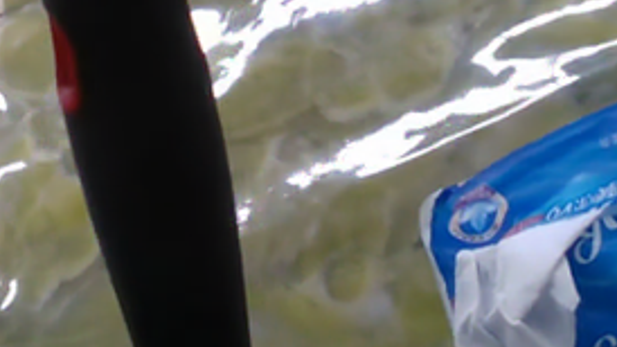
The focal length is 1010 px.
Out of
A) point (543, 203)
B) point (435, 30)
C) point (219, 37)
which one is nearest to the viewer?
point (543, 203)

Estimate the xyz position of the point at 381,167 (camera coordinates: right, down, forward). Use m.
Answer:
(0.040, -0.003, 0.570)

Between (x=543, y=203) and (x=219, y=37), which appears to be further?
(x=219, y=37)

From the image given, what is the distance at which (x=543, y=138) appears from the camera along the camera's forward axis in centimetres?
49.2

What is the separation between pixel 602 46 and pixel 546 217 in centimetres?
10.8

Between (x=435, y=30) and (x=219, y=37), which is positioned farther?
(x=219, y=37)

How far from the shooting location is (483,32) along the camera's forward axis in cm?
55.9

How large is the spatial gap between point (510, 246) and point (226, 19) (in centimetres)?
28.4

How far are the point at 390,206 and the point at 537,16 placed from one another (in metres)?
0.13

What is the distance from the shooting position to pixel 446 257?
0.48m

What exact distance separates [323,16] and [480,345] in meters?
0.24

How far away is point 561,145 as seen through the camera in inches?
19.00

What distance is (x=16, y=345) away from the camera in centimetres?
68.0

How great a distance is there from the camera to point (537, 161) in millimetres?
487

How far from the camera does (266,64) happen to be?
637 mm

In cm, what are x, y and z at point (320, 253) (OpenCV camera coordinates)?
(0.7, 4.5, 57.6)

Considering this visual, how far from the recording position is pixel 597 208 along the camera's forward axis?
0.45 metres

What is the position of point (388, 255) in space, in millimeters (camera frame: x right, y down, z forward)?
(42, 44, 552)

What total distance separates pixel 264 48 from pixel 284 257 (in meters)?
0.14

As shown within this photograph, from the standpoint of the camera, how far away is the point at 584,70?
52.1 cm

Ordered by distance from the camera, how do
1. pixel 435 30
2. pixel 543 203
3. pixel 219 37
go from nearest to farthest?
pixel 543 203, pixel 435 30, pixel 219 37

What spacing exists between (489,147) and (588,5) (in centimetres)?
8.8
